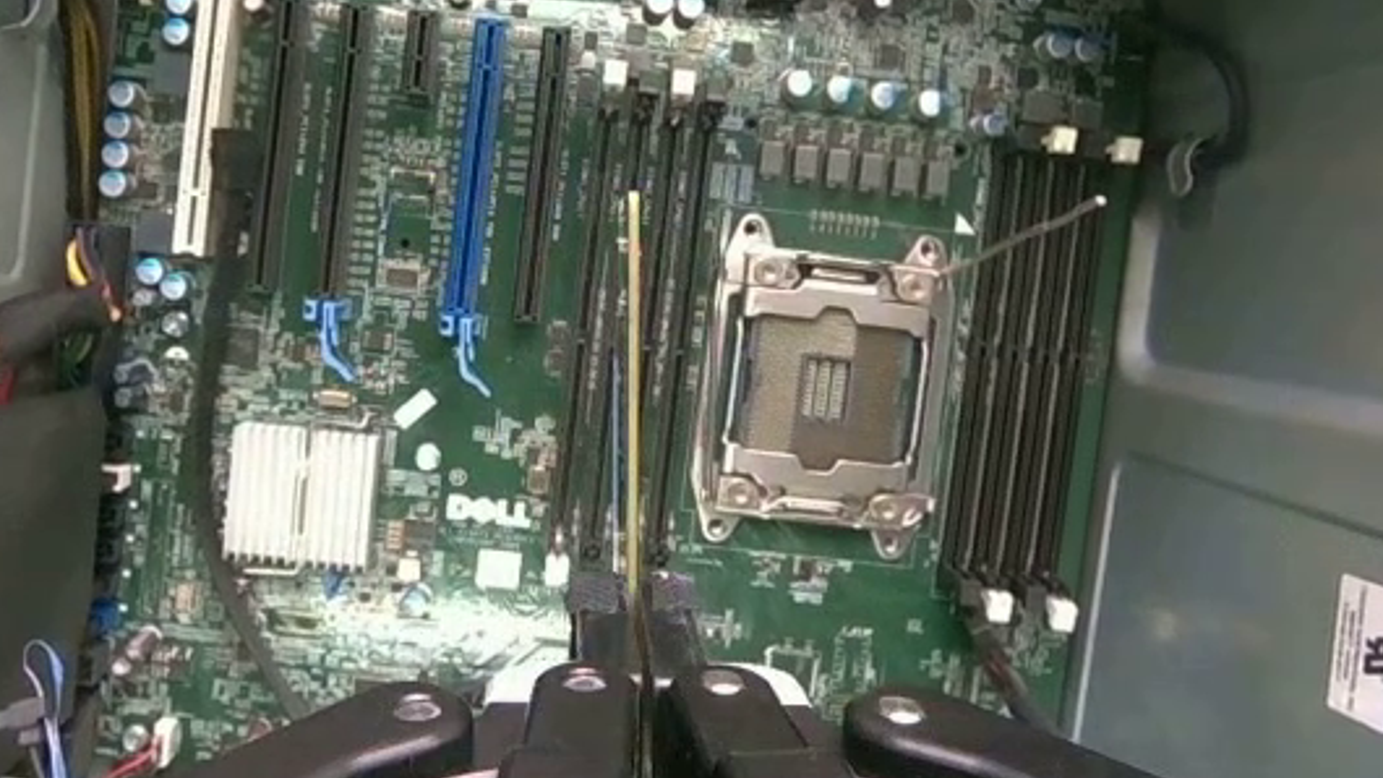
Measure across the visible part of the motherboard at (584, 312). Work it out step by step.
Physical size ≈ 30.5 cm
Endpoints: (130, 302), (1111, 325)
Size in pixels = √((1111 - 130)² + (325 - 302)²) = 981 px
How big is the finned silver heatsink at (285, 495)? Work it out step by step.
Physical size ≈ 4.5 cm
Endpoints: (229, 490), (374, 503)
Size in pixels = √((374 - 229)² + (503 - 490)²) = 146 px
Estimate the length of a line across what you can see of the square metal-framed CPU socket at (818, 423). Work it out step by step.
Physical size ≈ 8.3 cm
Endpoints: (808, 523), (835, 258)
Size in pixels = √((835 - 808)² + (523 - 258)²) = 266 px
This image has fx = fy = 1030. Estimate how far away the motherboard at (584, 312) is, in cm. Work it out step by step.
Distance = focal length · physical size / size in pixels = 1030 · 30.5 / 981 = 32.0 cm
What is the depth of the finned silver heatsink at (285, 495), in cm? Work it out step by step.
Distance = focal length · physical size / size in pixels = 1030 · 4.5 / 146 = 31.7 cm
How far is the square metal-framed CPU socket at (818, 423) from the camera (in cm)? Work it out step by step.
Distance = focal length · physical size / size in pixels = 1030 · 8.3 / 266 = 32.1 cm
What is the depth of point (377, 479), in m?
0.318
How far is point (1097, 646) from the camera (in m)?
0.319
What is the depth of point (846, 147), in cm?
31.9
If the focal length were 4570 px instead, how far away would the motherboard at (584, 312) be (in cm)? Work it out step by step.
Distance = focal length · physical size / size in pixels = 4570 · 30.5 / 981 = 142.1 cm
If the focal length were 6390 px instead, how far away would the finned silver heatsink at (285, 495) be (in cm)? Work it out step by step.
Distance = focal length · physical size / size in pixels = 6390 · 4.5 / 146 = 197.0 cm
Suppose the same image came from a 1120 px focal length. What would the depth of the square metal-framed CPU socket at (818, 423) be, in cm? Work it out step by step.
Distance = focal length · physical size / size in pixels = 1120 · 8.3 / 266 = 34.9 cm
